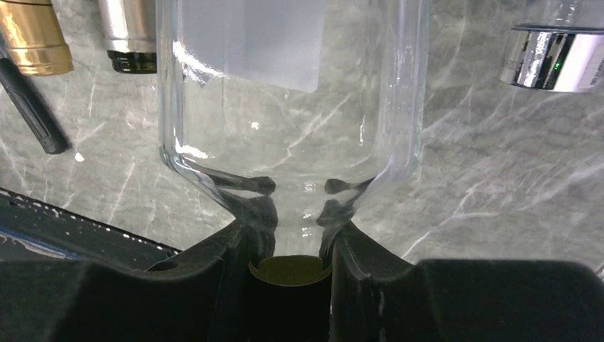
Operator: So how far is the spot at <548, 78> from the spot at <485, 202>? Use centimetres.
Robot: 11.9 cm
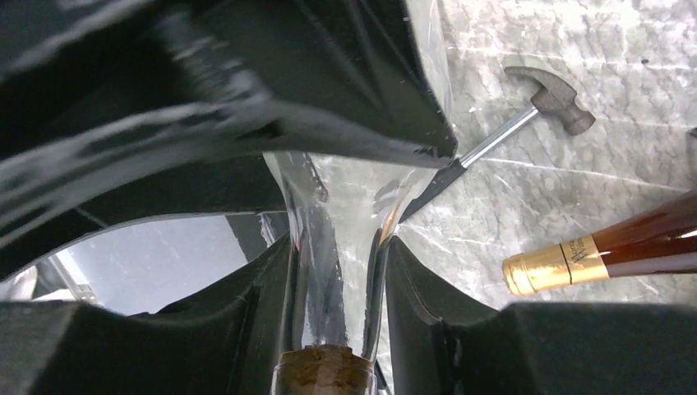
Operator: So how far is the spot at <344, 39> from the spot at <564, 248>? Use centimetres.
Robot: 22.4 cm
